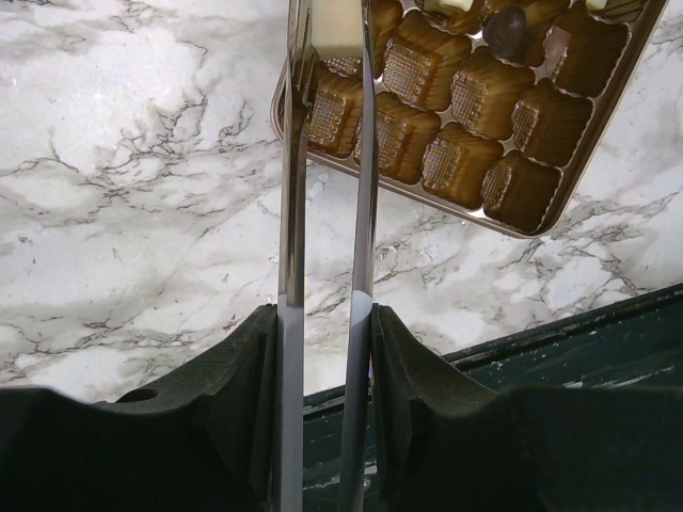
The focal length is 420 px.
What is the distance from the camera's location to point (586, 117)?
9.85 inches

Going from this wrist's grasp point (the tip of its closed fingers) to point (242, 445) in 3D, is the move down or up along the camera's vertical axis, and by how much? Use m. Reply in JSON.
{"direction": "down", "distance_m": 0.022}

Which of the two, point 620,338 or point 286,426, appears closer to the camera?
point 286,426

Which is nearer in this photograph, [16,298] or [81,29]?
[81,29]

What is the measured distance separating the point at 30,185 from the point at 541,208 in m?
0.316

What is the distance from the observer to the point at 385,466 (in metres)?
0.107

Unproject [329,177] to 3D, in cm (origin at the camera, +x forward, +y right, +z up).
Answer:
(28.2, -1.1, 5.6)

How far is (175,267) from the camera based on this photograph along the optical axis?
11.08 inches

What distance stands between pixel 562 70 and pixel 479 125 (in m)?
0.059

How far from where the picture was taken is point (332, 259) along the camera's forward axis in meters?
0.299

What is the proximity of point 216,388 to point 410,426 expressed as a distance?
36mm

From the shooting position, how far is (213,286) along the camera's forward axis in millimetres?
290

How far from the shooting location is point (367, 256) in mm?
135

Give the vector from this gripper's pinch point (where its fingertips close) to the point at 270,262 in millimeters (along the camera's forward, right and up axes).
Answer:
(143, -45, 18)

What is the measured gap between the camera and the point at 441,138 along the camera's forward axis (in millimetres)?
267

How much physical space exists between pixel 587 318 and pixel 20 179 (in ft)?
1.406

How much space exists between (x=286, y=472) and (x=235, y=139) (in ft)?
0.683

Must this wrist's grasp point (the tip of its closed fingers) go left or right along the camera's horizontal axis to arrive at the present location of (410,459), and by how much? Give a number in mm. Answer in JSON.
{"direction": "right", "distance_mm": 17}

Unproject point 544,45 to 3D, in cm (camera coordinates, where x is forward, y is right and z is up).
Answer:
(24.2, 11.7, 12.6)

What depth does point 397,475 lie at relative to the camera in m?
0.084

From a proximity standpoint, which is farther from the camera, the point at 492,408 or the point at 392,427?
the point at 392,427

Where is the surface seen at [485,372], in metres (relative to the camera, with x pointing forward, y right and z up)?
(0.352, 0.118, -0.094)

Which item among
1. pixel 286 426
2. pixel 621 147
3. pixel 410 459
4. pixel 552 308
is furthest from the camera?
pixel 552 308

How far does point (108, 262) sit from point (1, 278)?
6.5 centimetres

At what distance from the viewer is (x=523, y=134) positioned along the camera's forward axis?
0.836 ft

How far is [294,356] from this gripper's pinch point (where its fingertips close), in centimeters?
2.6

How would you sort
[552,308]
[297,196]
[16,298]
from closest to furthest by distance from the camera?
[297,196] < [16,298] < [552,308]
